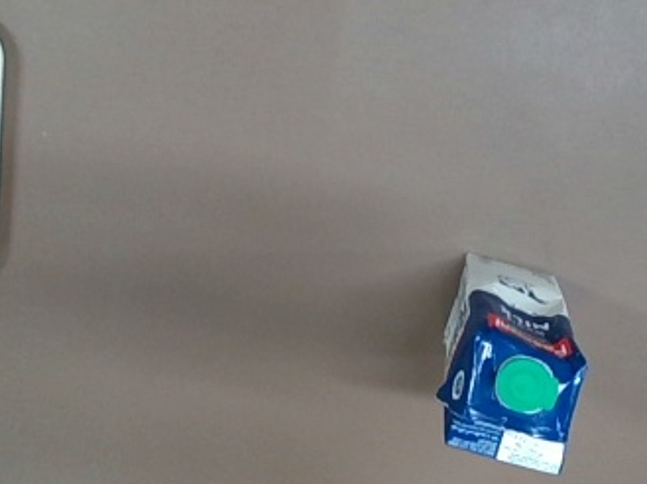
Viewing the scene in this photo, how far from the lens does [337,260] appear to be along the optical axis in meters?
0.632

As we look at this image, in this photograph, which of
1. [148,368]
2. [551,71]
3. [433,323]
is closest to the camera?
[551,71]

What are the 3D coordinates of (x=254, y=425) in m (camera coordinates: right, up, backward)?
(-0.059, -0.161, -0.669)

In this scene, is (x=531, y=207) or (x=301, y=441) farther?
(x=301, y=441)

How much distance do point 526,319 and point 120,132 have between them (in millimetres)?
362

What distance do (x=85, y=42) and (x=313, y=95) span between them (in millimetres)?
186

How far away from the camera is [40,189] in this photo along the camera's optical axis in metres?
0.659

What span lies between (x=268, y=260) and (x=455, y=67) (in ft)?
0.711

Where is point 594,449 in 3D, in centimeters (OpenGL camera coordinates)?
(23.3, -17.8, -62.5)

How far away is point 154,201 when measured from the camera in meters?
0.646

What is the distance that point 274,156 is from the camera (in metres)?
0.624

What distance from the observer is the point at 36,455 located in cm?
70.6

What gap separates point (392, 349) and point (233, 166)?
0.200 m

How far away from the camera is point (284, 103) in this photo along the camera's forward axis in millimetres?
616

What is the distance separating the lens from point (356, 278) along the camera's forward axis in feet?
2.071

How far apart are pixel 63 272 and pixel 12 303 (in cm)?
5.6

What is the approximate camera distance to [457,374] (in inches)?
16.79

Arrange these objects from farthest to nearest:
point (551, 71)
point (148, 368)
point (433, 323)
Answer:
point (148, 368)
point (433, 323)
point (551, 71)

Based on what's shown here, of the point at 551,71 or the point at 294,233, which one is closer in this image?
the point at 551,71

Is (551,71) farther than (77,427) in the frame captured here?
No

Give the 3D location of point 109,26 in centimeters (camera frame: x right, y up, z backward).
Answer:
(-16.7, 16.9, -62.7)

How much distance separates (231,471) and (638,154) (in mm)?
439

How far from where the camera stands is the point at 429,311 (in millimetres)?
627
